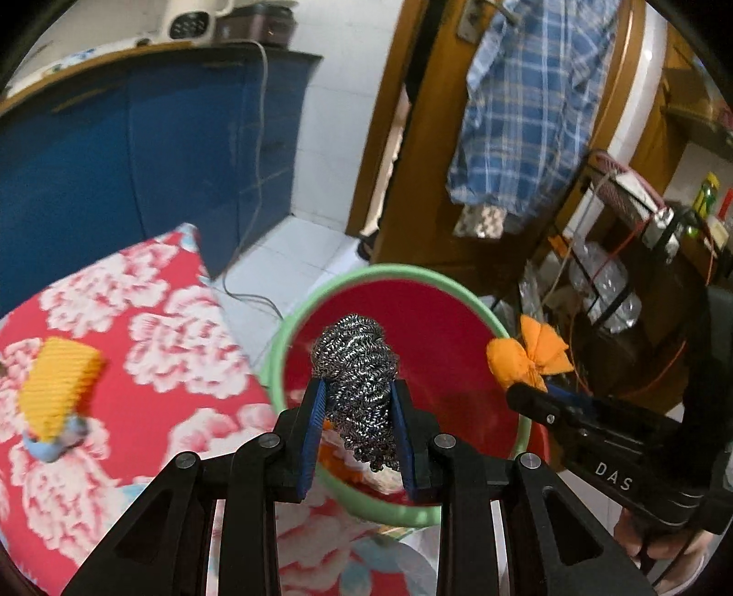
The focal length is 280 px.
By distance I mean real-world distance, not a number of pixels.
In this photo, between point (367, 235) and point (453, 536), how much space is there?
1294 millimetres

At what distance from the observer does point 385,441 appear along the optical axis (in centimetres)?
11.0

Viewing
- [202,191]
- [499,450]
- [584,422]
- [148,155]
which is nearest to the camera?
[584,422]

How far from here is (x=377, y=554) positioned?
0.12 metres

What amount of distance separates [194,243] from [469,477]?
30.7 cm

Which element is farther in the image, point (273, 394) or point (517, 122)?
point (517, 122)

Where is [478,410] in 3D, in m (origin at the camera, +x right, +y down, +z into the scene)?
(0.141, 0.115, 0.302)

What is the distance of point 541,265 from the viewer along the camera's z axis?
760 millimetres

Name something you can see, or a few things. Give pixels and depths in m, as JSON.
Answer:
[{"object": "red bin", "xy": [449, 339], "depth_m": 0.334}]

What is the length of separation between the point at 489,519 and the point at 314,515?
0.12 meters

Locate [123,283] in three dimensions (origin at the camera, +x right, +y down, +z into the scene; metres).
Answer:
(-0.226, -0.029, 0.199)

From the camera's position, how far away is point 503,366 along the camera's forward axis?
0.17 m

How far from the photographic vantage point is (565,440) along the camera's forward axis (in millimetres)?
102

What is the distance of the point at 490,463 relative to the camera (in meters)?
0.07

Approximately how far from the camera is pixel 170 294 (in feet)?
0.67

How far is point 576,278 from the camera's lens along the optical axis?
454mm

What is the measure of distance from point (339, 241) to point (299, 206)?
26.8 cm

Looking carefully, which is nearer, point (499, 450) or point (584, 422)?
point (584, 422)
